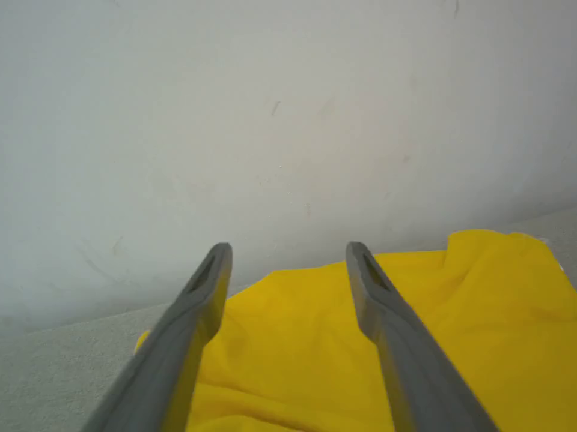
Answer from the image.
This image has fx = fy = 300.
What is the distance between the camera and the spot at pixel (290, 125)? In inches, please. Number only. -> 11.4
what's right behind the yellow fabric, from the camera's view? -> A pale, scuffed wall-like surface is behind it.
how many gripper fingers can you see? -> Two gripper fingers are visible.
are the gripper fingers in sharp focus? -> No, they look soft and blurry.
